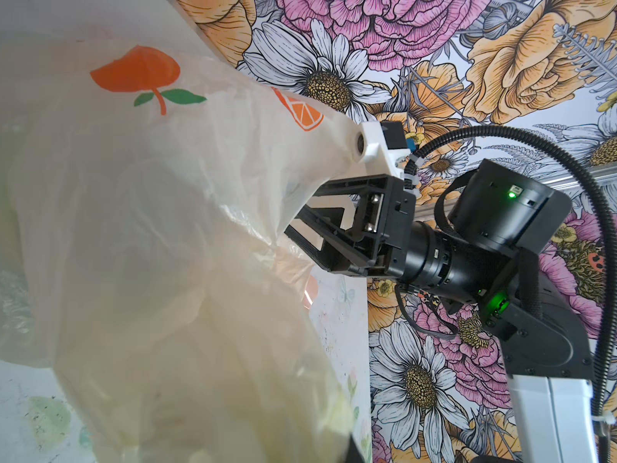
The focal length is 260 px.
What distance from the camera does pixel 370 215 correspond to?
0.644ft

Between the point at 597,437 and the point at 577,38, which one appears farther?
the point at 577,38

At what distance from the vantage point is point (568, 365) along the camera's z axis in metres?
0.210

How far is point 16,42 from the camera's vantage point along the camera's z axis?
24.2 centimetres

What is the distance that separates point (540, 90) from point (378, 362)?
0.799m

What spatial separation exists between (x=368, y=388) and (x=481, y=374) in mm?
310

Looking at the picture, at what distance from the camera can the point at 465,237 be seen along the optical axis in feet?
0.746

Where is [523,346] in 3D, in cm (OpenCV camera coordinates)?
(18.0, 8.9, 21.6)

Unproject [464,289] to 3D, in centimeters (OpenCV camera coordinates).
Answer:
(14.5, 5.0, 23.9)

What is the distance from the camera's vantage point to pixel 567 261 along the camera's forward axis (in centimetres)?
69.0

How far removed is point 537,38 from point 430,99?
0.187 metres

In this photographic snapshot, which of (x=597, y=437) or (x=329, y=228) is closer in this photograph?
(x=329, y=228)

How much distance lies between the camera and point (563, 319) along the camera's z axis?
0.208m

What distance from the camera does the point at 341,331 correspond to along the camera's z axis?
691mm

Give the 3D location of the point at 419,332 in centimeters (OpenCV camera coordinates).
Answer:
(35.3, 29.9, 82.9)

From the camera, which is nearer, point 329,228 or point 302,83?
point 329,228

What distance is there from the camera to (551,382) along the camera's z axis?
221 millimetres

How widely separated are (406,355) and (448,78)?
28.62 inches

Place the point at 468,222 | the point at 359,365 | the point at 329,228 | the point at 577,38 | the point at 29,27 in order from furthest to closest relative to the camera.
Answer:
the point at 359,365
the point at 577,38
the point at 29,27
the point at 468,222
the point at 329,228

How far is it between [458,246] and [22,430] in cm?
39.1

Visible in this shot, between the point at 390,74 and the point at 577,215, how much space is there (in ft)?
2.207

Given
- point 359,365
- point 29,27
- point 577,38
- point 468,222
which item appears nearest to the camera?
point 468,222

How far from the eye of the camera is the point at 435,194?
0.866 m
